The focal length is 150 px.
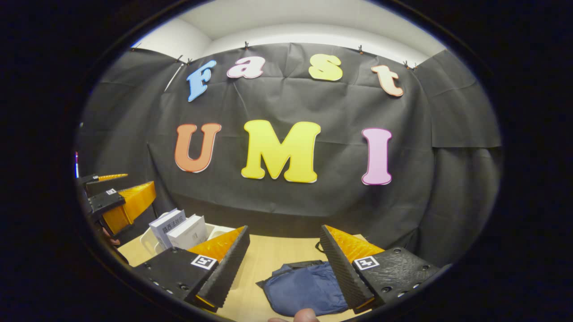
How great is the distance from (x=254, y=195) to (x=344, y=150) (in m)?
0.47

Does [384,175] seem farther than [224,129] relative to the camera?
No

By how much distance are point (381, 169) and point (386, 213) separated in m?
0.29

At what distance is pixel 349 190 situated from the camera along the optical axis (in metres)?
0.62

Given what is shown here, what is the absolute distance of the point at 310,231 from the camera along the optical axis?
0.70 meters

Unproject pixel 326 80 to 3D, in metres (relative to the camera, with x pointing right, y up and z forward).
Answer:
(0.199, 0.508, 0.548)

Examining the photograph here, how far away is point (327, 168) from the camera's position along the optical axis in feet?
2.06

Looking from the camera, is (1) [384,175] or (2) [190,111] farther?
(2) [190,111]

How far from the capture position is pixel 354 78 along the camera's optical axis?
522mm

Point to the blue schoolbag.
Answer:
[304, 288]

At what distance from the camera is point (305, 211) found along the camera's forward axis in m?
0.66

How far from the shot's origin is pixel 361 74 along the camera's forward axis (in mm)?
505

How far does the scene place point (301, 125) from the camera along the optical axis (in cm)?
61.2

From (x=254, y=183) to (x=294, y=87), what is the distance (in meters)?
0.55

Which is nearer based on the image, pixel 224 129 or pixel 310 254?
pixel 310 254

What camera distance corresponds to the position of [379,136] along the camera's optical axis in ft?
1.81

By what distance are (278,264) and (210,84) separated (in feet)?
3.68

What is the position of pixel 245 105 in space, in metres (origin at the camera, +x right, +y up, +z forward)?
(-0.189, 0.382, 0.628)

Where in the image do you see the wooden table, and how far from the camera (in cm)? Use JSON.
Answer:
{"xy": [277, 252], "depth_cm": 58.3}
